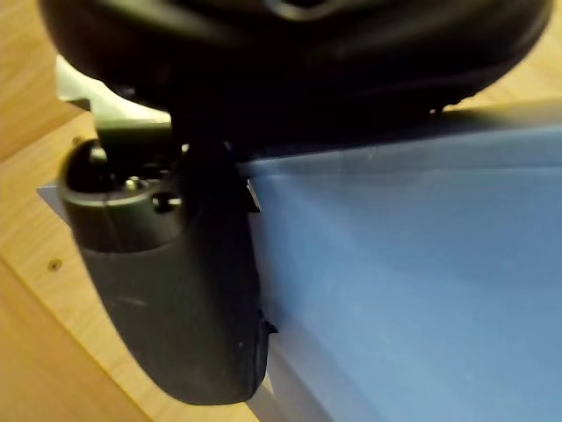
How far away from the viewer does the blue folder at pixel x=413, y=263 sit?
2.1 inches
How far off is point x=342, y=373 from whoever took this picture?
3.2 inches
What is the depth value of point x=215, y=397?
2.7 inches
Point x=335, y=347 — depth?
3.0 inches
